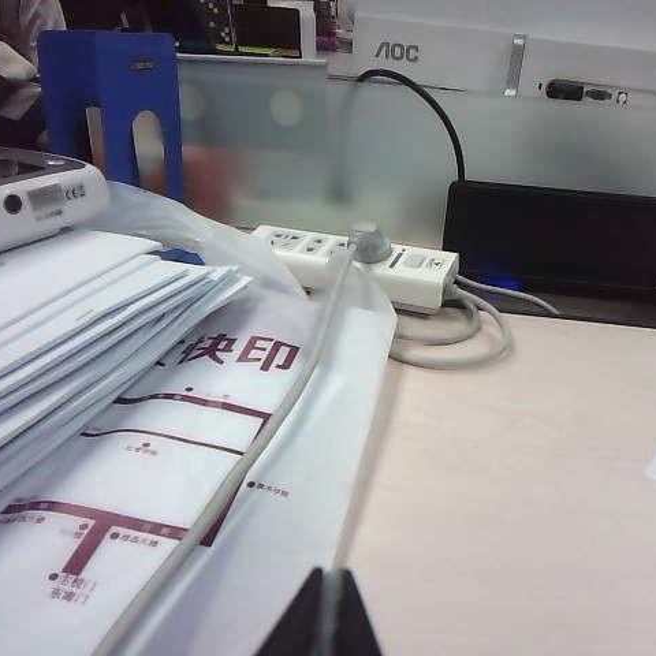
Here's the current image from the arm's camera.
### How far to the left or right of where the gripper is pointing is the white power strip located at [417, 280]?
Approximately 0.027 m right.

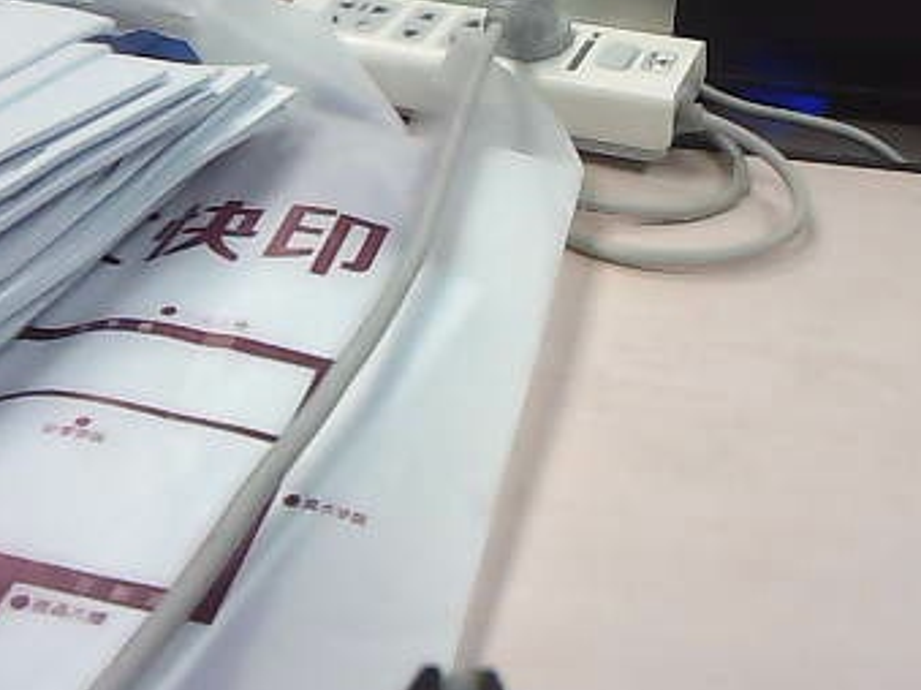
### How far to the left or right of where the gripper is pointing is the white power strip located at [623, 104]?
Approximately 0.025 m right.

